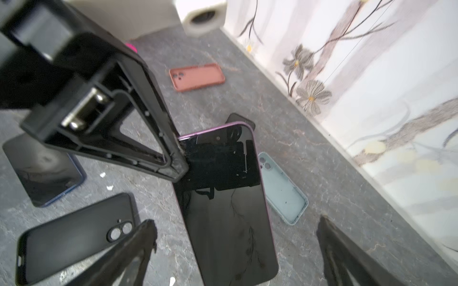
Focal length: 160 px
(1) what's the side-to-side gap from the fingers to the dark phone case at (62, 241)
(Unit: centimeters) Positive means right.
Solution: -27.2
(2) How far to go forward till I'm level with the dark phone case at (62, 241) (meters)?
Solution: 0.101
